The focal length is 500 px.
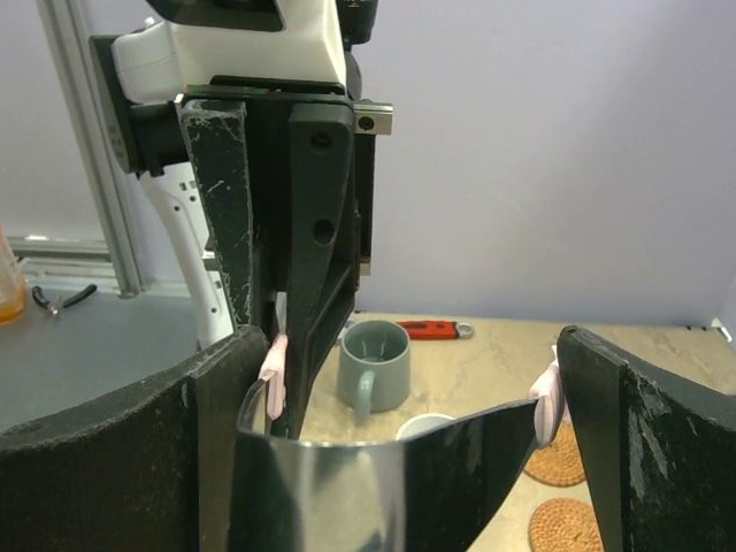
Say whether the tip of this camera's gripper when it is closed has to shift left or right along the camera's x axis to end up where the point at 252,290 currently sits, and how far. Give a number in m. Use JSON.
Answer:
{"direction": "left", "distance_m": 0.056}

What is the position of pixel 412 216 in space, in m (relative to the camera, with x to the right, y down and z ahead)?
(0.072, -0.094, 0.794)

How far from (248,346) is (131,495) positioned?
0.186 ft

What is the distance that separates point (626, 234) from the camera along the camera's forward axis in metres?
0.789

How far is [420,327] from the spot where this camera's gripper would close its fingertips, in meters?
0.658

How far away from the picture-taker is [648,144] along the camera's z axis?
0.707 m

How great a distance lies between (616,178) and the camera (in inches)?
29.07

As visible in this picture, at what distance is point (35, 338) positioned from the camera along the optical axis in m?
0.765

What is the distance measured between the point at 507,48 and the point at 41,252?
2.894 feet

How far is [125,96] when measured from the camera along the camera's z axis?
479 mm

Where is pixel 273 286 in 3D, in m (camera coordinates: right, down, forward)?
(-0.036, 0.004, 0.199)

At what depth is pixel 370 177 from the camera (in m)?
0.219

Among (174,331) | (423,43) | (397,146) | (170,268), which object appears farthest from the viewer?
(170,268)

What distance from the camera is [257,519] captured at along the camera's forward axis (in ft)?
0.384

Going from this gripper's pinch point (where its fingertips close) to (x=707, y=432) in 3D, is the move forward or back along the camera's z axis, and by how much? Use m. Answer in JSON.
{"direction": "back", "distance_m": 0.079}

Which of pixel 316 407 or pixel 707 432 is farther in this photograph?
pixel 316 407

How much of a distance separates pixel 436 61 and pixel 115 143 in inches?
15.82

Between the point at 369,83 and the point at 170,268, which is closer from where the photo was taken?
the point at 369,83

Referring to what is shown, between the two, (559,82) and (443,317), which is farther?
(443,317)

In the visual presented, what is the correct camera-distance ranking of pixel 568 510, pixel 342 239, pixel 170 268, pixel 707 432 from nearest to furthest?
1. pixel 707 432
2. pixel 342 239
3. pixel 568 510
4. pixel 170 268

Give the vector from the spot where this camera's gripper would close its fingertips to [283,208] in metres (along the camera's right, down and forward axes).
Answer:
(-0.045, -0.043, 0.043)

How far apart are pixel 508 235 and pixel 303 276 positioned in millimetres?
667

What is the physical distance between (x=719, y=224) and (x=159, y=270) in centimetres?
93.7

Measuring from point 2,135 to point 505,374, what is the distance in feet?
2.875

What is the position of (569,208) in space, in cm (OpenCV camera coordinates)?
(32.2, -10.7, 77.0)

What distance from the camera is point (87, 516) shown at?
72 millimetres

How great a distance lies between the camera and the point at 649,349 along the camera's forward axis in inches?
30.70
